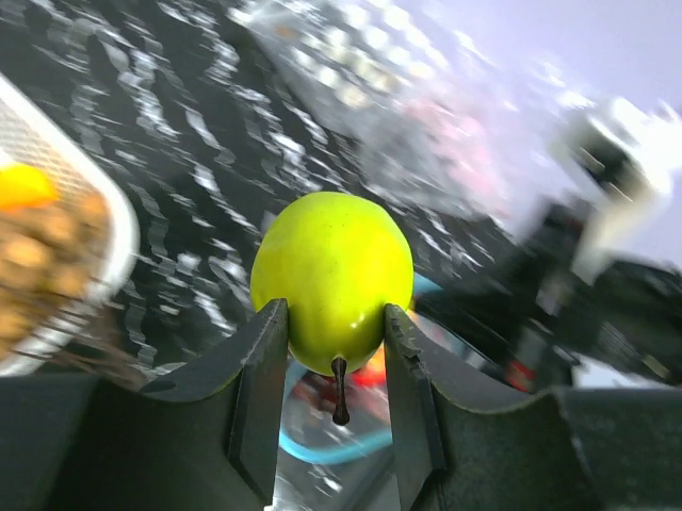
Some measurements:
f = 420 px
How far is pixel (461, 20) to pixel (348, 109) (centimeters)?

24.8 centimeters

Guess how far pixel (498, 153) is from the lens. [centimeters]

65.0 centimeters

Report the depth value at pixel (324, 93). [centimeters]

57.2 centimeters

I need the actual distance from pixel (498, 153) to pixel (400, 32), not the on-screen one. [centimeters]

23.5 centimeters

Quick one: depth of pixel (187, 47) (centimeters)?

51.5 centimeters

